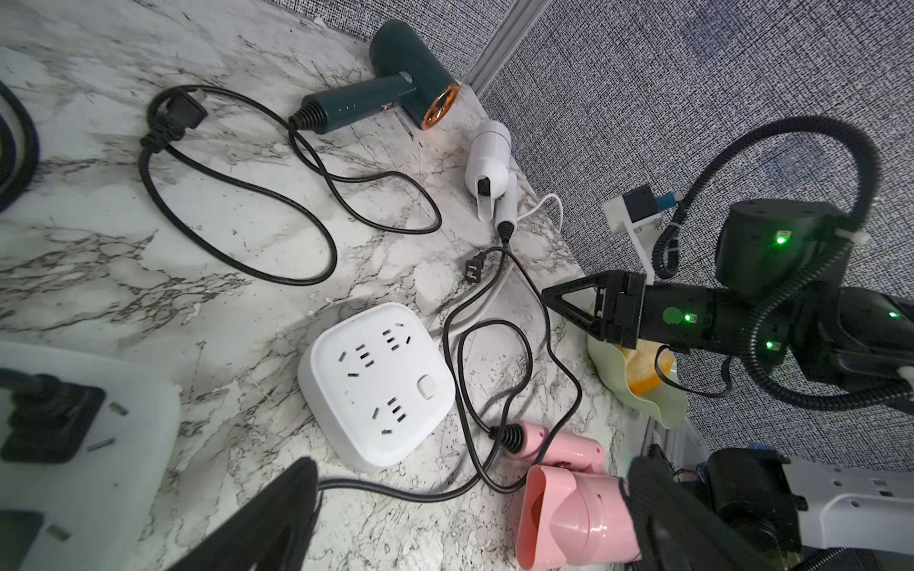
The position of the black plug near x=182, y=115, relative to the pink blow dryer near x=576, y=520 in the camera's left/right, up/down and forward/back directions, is 0.28 meters left, 0.28 meters up and 0.03 meters back.
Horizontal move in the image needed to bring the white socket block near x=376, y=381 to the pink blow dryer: right.
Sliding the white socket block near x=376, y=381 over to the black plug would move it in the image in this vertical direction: up.
